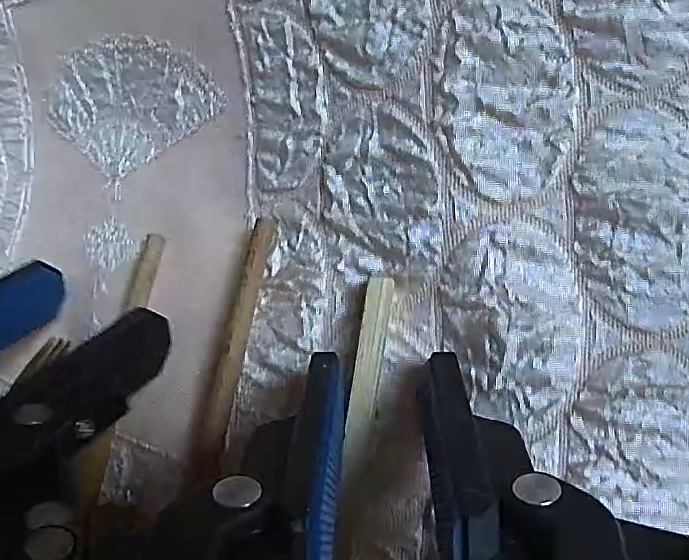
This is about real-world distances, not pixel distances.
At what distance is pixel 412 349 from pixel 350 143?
4.7cm

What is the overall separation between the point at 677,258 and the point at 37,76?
7.70 inches

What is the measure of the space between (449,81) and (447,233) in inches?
1.24

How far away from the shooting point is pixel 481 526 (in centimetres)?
7.7

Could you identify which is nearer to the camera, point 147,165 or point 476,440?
point 476,440

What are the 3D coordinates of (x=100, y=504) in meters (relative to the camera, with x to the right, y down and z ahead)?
(-0.066, 0.062, 0.149)

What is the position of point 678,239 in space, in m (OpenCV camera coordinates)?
(0.063, -0.006, 0.104)

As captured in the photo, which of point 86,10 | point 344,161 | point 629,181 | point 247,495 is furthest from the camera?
point 86,10

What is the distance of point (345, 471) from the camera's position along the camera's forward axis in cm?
12.5

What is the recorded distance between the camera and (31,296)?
15.6 cm

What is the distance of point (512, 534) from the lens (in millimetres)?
77

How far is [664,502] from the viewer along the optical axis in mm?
97

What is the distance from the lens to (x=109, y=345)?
130mm

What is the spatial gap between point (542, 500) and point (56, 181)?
0.171 meters

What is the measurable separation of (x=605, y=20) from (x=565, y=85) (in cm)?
1.6

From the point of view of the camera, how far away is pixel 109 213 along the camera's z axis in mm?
169

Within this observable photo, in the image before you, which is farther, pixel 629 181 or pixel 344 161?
pixel 344 161

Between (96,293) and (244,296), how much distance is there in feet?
0.173

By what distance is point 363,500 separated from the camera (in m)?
0.122

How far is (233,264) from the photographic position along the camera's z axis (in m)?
0.147

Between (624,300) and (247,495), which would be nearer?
(247,495)

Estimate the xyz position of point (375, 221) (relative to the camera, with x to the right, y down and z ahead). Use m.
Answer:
(0.007, -0.012, 0.131)

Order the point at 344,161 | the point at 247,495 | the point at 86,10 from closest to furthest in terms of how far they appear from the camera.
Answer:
the point at 247,495 → the point at 344,161 → the point at 86,10
